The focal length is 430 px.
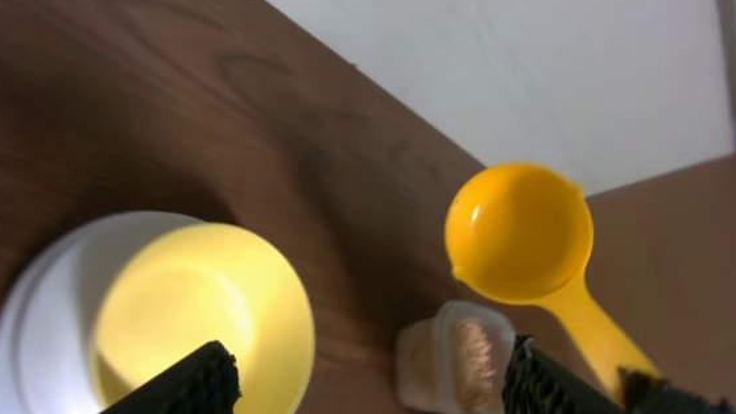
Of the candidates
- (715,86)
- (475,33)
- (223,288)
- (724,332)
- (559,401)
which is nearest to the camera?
(559,401)

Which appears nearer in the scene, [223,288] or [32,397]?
[32,397]

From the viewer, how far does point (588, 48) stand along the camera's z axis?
0.524 m

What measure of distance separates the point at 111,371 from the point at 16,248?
8.6 centimetres

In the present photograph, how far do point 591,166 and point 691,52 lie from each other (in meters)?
0.282

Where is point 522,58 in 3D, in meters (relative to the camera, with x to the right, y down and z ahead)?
(0.193, -0.185, 0.533)

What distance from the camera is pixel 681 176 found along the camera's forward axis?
2.607 feet

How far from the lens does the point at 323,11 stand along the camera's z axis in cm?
45.6

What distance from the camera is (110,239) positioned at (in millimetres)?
232

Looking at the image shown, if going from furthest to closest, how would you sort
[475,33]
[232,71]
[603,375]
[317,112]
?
1. [475,33]
2. [317,112]
3. [232,71]
4. [603,375]

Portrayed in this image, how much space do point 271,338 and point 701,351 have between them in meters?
0.761

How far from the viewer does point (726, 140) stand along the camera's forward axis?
0.725 m

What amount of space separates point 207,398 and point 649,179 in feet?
3.140

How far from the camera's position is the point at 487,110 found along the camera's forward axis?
2.055 ft

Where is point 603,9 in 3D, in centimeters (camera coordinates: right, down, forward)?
(26.1, -21.9, 47.2)

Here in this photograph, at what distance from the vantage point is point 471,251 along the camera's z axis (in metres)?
0.208

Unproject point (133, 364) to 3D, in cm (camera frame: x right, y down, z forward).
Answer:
(-12.1, 8.1, 21.9)

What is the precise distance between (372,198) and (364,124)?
3.66 inches

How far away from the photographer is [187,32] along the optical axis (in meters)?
0.355

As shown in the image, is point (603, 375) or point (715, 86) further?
point (715, 86)

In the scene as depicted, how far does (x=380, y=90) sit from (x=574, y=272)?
42.8 centimetres

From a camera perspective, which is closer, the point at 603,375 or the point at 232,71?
the point at 603,375

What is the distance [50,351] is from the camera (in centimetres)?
19.6
